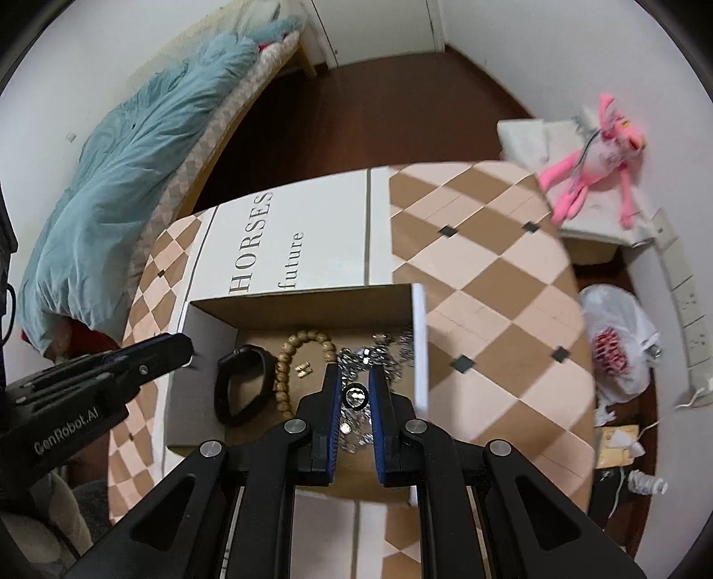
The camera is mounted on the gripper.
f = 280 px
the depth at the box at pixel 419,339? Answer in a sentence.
Looking through the camera, the box at pixel 419,339 is about 13.6 cm away.
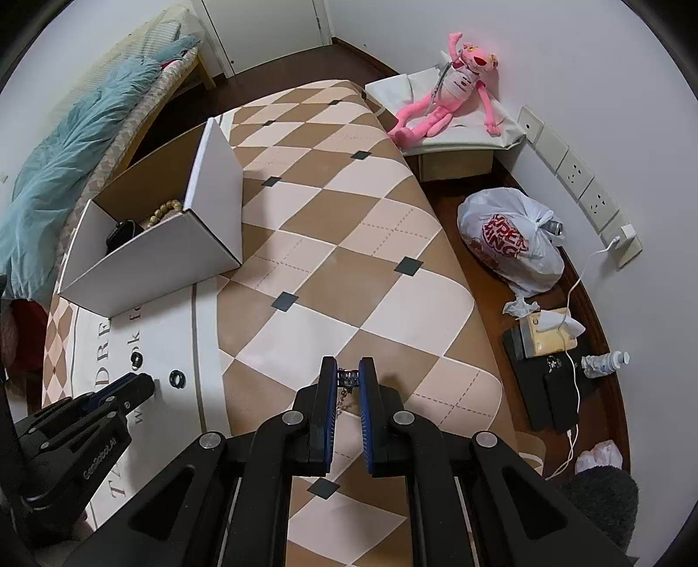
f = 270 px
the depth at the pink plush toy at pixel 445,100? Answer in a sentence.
Looking through the camera, the pink plush toy at pixel 445,100 is about 56.1 cm away.
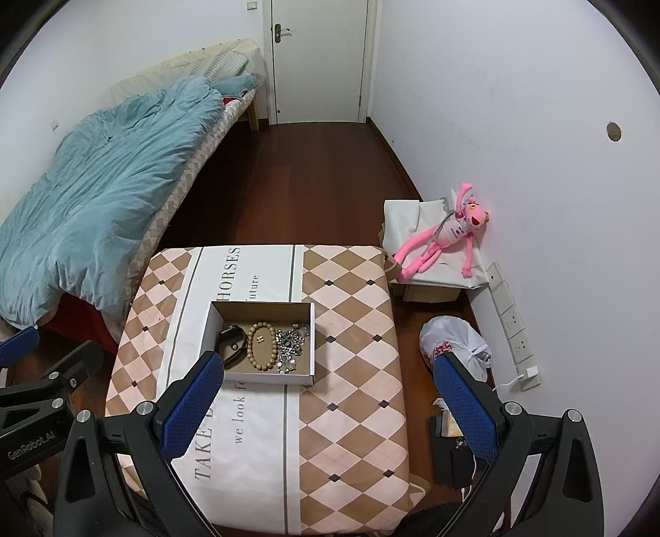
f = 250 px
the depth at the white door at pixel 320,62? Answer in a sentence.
Looking through the camera, the white door at pixel 320,62 is about 159.1 cm away.
